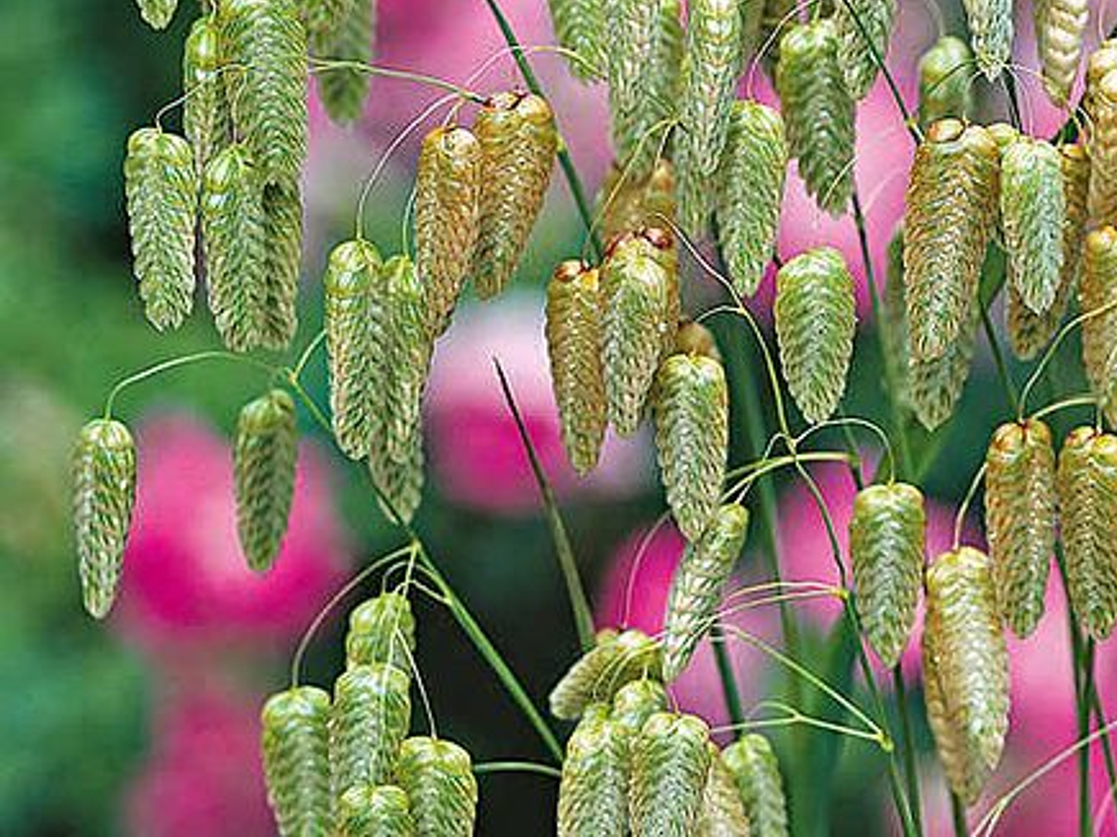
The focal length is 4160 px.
In the real world, how long is the hanging seed pod at [964, 668]? Answer in centimetres. Format: JSON
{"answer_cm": 2.0}
From the camera, how far is the hanging seed pod at [964, 668]? Answer in centimetres. Format: JSON
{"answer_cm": 32.6}
Determine the physical width of the hanging seed pod at [964, 668]. Answer in centimetres. Format: JSON
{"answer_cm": 0.7}
